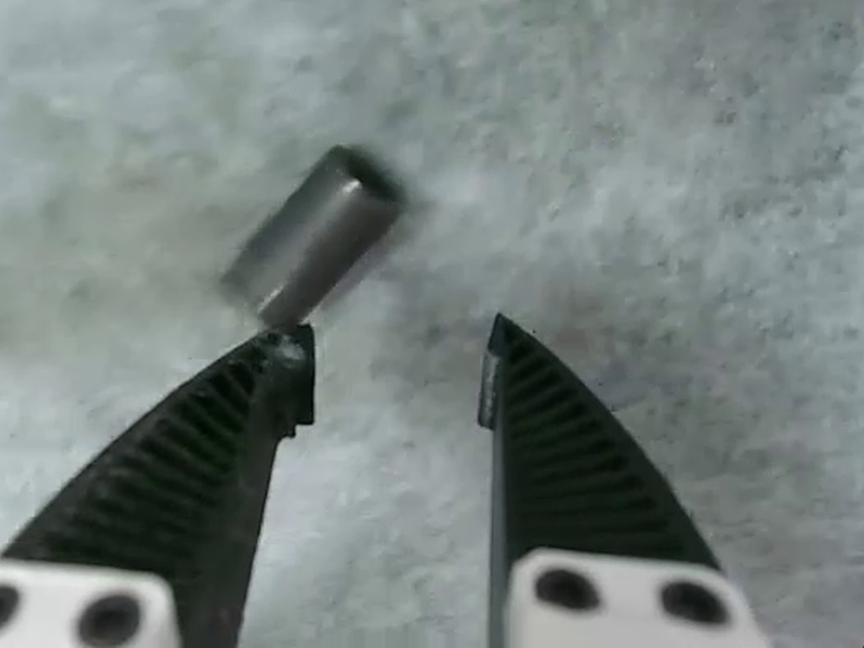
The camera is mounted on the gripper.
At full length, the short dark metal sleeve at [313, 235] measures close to 4.1 cm.
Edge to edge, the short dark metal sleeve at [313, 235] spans 2.2 cm.
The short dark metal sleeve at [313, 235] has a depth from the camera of 14.9 cm.
